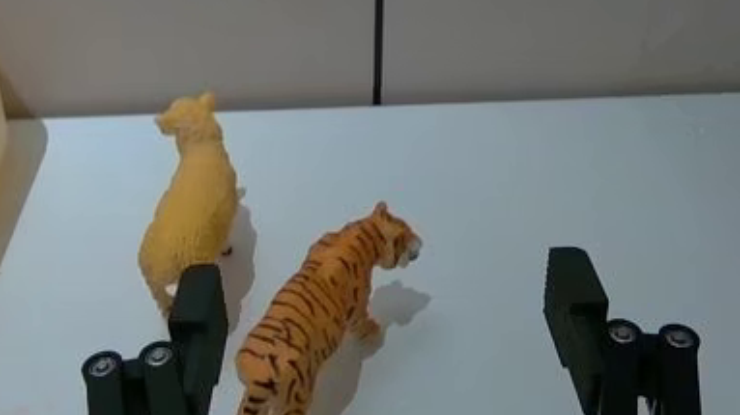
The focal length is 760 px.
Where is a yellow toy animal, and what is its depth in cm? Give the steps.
Pixel: (190, 228)
Edge pixels: (162, 200), (236, 210)
Apparent span = sqrt((236 - 162)^2 + (210 - 200)^2) = 75 px
Real span ≈ 2.7 cm
Distance = focal length * real span / apparent span = 760 * 2.7 / 75 = 27.4 cm
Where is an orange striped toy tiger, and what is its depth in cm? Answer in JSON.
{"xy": [319, 302], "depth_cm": 23.9}
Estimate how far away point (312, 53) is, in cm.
40.7
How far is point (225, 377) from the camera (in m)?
0.275
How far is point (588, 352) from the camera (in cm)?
15.4
